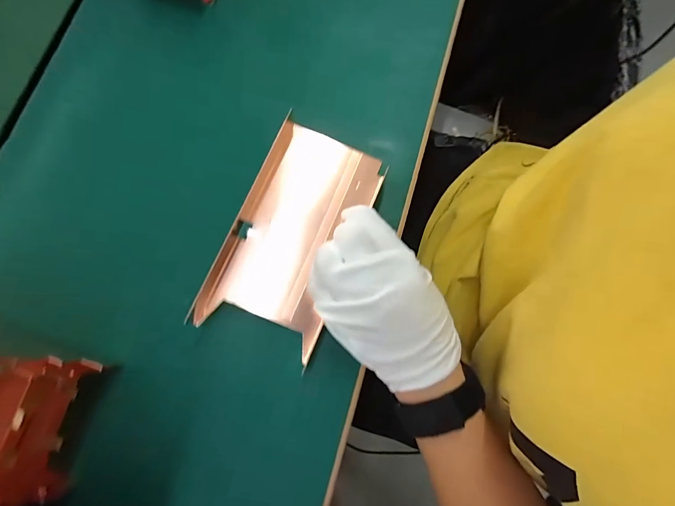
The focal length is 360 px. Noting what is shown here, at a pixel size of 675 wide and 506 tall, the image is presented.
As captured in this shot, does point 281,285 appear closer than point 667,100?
No

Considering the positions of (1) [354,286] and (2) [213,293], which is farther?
(2) [213,293]

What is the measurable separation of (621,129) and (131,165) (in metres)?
0.44

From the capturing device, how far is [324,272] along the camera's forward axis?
0.737 ft

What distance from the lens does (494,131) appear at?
846mm

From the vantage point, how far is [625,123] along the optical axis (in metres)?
0.20

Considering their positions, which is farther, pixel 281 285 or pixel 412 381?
pixel 281 285

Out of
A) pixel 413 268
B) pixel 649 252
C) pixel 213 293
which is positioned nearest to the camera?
pixel 649 252

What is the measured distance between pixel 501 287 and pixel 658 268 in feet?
0.32

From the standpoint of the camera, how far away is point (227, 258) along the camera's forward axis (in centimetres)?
26.6

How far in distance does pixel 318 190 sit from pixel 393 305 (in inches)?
4.76

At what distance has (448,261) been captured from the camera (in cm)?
36.2

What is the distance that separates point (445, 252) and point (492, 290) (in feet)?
0.35

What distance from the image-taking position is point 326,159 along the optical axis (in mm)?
289

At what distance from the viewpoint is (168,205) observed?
0.43m

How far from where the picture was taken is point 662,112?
0.602ft

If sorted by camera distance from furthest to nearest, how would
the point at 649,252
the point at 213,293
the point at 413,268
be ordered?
the point at 213,293 > the point at 413,268 > the point at 649,252

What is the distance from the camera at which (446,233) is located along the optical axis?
38.3 cm

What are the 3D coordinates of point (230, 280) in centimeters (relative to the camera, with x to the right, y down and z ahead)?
(-7.8, 2.0, 26.3)

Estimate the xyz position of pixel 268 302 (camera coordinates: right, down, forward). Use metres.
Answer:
(-0.051, 0.036, 0.266)

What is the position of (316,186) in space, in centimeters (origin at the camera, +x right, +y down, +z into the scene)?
(-1.7, -5.3, 28.8)

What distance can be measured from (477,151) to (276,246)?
35.6 cm

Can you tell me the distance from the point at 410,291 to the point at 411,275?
1.0 centimetres
